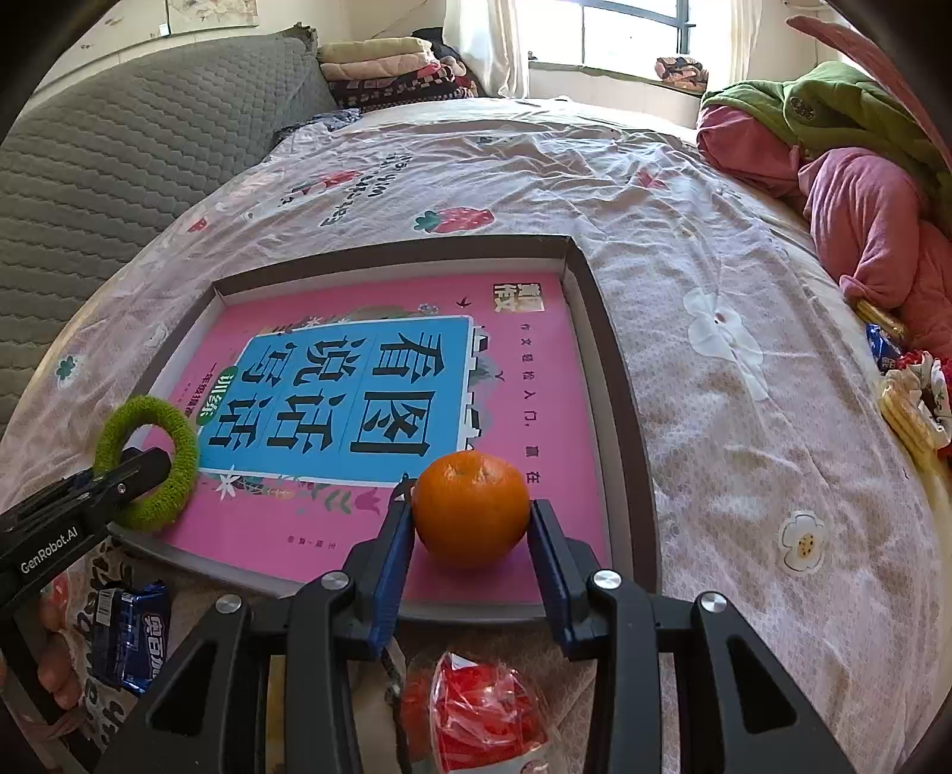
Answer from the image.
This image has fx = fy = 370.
What's the length of the vector from the pink book at pixel x=535, y=392 to the orange at pixel x=469, y=506? Measure in meters. Answer in a sentence. From the pink book at pixel x=535, y=392 to the orange at pixel x=469, y=506 it is 0.091 m.
Could a parallel gripper set to 0.053 m close around the orange at pixel x=469, y=506? True or false? True.
Need to know the nearer one: the pink book at pixel x=535, y=392 or the shallow grey box at pixel x=619, y=381. Answer in a sentence. Comparing the pink book at pixel x=535, y=392 and the shallow grey box at pixel x=619, y=381, the smaller distance from the camera belongs to the shallow grey box.
